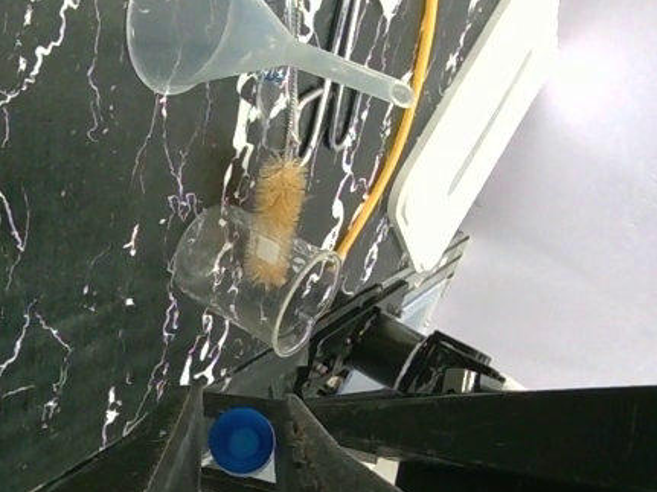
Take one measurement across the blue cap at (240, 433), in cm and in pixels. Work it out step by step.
Physical span ≈ 1.4 cm
Edges: (240, 407), (240, 476)
Span in the image = 476 − 407 = 69 px
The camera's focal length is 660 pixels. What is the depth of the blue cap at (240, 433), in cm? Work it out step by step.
Depth = focal length × physical span / span in the image = 660 × 1.4 / 69 = 13.4 cm
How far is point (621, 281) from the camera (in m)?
0.764
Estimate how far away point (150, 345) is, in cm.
35.8
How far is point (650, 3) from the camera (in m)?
0.663
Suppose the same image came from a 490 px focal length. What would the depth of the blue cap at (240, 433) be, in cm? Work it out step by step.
Depth = focal length × physical span / span in the image = 490 × 1.4 / 69 = 9.9 cm
